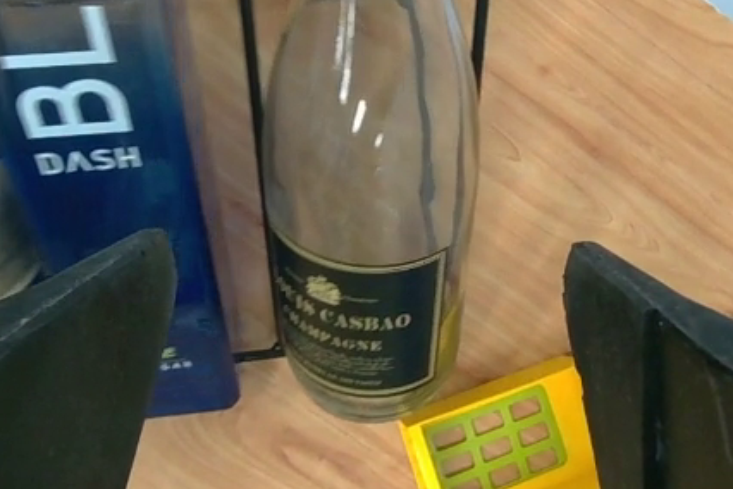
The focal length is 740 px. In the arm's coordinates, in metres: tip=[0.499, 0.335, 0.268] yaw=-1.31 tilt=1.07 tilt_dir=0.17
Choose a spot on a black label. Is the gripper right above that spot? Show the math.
Black label: pixel (358, 310)
Going straight down, the gripper lands at: (327, 272)
Error right in the picture ≈ 0.013 m
Error up in the picture ≈ -0.014 m
Picture right, in the arm's axes = (cos(yaw), sin(yaw)) = (cos(-1.31), sin(-1.31)) = (0.258, -0.966)
Picture up, in the arm's axes = (-sin(yaw), cos(yaw)) = (0.966, 0.258)
Move = error right * picture right + error up * picture up = 0.013 * (0.258, -0.966) + (-0.014) * (0.966, 0.258) = (-0.010, -0.016) m
Goal = tip + move = (0.499, 0.335) + (-0.010, -0.016) = (0.489, 0.319) m
Distance to move = sqrt((-0.010)^2 + (-0.016)^2) = 0.019 m
Lined up (within 0.02 m)? 0.019 < 0.02, so yes
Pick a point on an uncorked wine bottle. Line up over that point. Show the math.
Uncorked wine bottle: pixel (369, 148)
Going straight down, the gripper lands at: (327, 272)
Error right in the picture ≈ 0.012 m
Error up in the picture ≈ 0.041 m
Picture right, in the arm's axes = (cos(yaw), sin(yaw)) = (cos(-1.31), sin(-1.31)) = (0.258, -0.966)
Picture up, in the arm's axes = (-sin(yaw), cos(yaw)) = (0.966, 0.258)
Move = error right * picture right + error up * picture up = 0.012 * (0.258, -0.966) + 0.041 * (0.966, 0.258) = (0.043, -0.001) m
Goal = tip + move = (0.499, 0.335) + (0.043, -0.001) = (0.542, 0.334) m
Distance to move = sqrt(0.043^2 + (-0.001)^2) = 0.043 m
Already lined up (within 0.02 m)? 0.043 >= 0.02, so no
